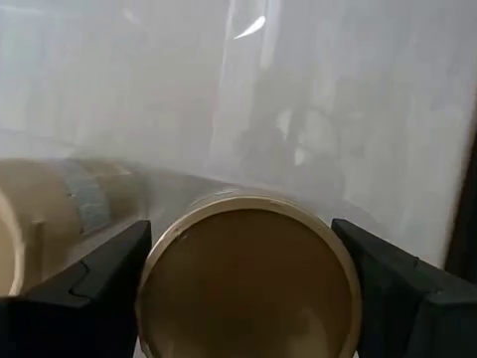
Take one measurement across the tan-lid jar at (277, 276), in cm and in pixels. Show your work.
True size ≈ 5.5 cm
Edge pixels: (142, 276), (357, 276)
Size in pixels = 357 - 142 = 215 px
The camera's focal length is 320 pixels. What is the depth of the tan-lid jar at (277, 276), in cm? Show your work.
Depth = focal length * true size / size in pixels = 320 * 5.5 / 215 = 8.2 cm
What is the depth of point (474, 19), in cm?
18.4
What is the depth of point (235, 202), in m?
0.080
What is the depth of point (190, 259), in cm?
8.2
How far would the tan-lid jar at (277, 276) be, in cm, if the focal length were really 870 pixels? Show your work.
Depth = focal length * true size / size in pixels = 870 * 5.5 / 215 = 22.3 cm
